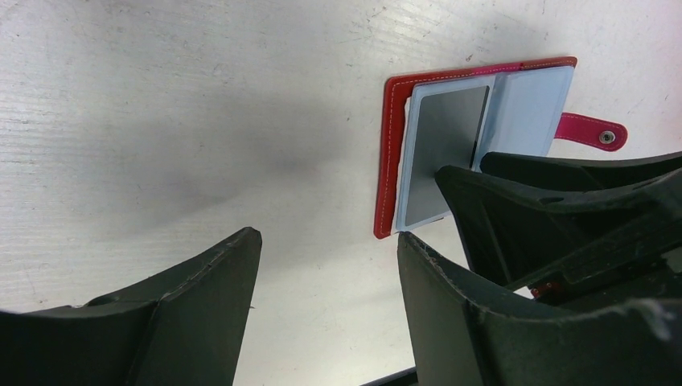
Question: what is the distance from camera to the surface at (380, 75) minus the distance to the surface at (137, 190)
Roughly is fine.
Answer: ~3 centimeters

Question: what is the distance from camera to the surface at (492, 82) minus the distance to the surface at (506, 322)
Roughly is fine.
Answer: ~16 centimeters

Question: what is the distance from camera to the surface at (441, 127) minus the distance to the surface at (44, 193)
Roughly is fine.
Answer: ~8 centimeters

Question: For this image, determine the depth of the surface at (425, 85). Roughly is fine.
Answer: ~19 centimeters

